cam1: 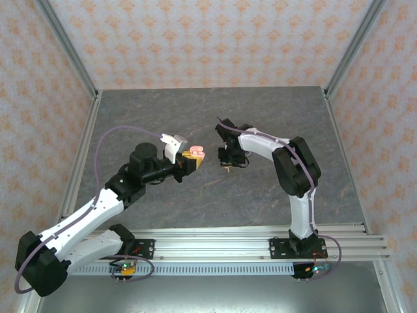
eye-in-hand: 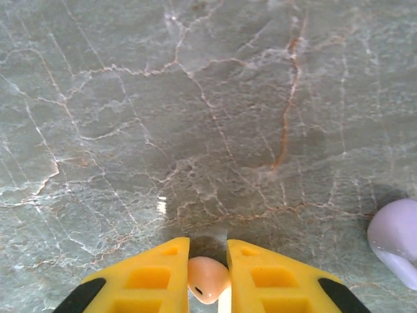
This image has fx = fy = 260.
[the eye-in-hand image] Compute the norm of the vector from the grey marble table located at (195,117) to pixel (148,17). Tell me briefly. The distance of the grey marble table located at (195,117) from pixel (148,17) is about 3.1 cm.
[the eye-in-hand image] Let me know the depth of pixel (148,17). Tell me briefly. Pixel (148,17) lies at roughly 7.0 cm from the camera.
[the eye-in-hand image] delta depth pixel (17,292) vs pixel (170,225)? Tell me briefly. Behind pixel (170,225), at a greater camera distance, sits pixel (17,292), by 2.7 cm.
